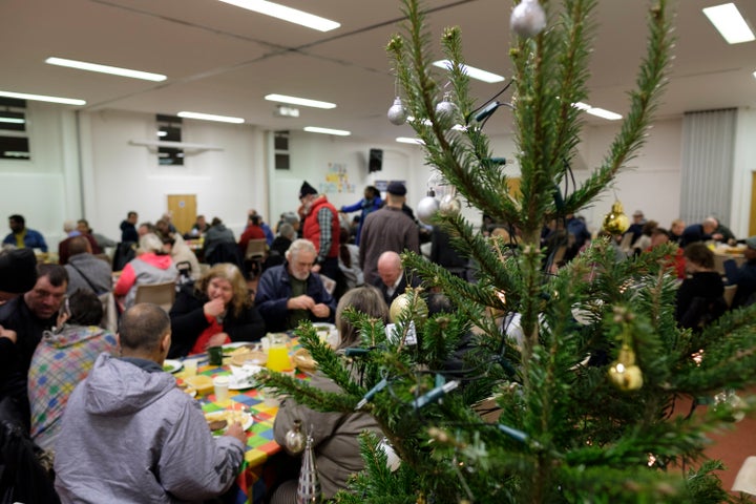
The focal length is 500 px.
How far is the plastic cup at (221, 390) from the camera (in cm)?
242.4
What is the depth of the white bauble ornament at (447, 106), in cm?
69.2
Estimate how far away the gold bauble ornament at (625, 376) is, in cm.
50.6
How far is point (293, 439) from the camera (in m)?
1.64
